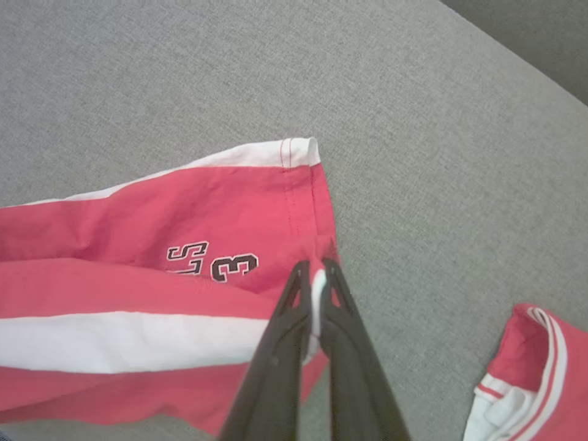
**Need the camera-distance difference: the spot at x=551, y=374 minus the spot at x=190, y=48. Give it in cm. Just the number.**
-6.8

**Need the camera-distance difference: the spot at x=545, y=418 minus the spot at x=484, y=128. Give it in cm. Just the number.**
-5.1

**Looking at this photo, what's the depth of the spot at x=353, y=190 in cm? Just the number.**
20.5

